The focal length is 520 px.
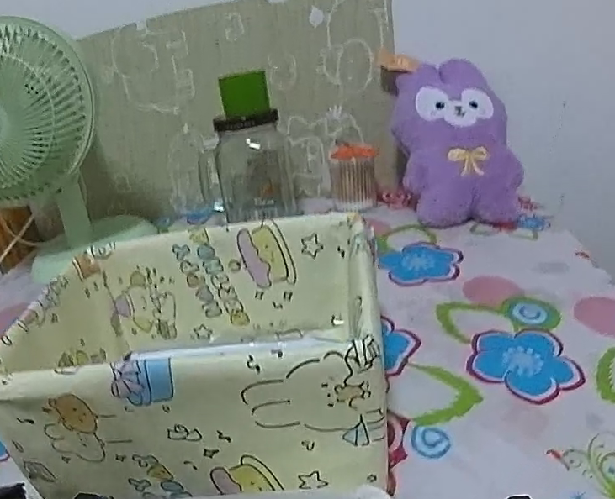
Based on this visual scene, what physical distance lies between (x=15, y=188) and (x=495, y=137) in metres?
0.530

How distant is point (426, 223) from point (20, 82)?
451 mm

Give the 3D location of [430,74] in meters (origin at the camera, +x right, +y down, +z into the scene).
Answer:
(0.150, -0.224, 0.612)

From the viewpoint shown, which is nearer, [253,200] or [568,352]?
[568,352]

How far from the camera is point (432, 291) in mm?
427

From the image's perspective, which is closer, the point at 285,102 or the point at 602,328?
the point at 602,328

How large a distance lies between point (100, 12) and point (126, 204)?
29.0cm

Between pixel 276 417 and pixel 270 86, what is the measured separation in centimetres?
54.1

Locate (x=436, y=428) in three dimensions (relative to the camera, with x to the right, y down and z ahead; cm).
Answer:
(7.5, 10.1, 27.7)

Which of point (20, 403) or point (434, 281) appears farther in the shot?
point (434, 281)

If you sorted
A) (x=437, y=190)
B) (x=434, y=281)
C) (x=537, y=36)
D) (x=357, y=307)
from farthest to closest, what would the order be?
(x=537, y=36)
(x=437, y=190)
(x=434, y=281)
(x=357, y=307)

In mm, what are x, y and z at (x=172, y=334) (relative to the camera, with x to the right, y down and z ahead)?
(-99, 60, 364)

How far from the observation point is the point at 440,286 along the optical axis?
0.436 m

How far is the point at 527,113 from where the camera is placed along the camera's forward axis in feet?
2.144

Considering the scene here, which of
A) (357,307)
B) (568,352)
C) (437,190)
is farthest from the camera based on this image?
(437,190)

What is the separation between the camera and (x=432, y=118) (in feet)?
1.863

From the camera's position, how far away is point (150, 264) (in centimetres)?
34.5

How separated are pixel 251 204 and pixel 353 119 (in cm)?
20.3

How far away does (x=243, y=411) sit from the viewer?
20.8cm

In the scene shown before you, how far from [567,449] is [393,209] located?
0.418 metres

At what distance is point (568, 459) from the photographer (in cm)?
23.9

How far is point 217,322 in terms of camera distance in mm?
357

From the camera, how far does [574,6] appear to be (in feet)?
1.927
